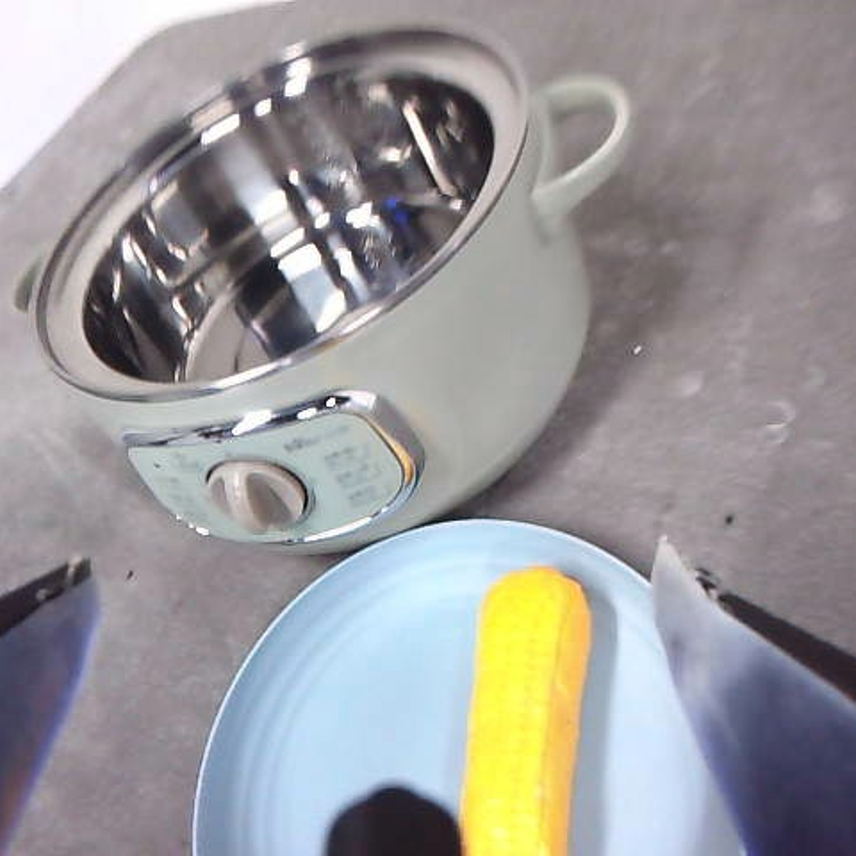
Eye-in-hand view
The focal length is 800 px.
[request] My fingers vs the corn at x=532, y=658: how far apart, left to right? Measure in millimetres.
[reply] right: 53 millimetres
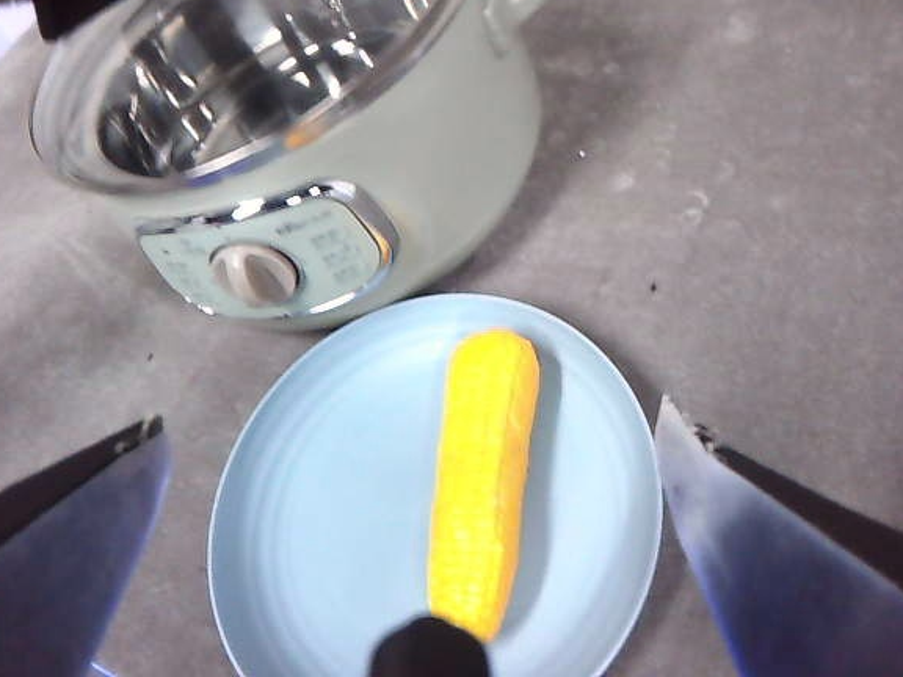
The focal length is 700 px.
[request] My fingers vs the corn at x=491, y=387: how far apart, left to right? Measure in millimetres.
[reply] right: 31 millimetres
